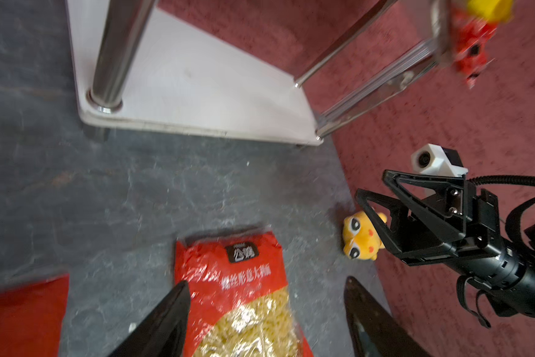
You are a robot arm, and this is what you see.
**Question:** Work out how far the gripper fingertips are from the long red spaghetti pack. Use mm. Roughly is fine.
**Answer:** Around 198 mm, I'd say.

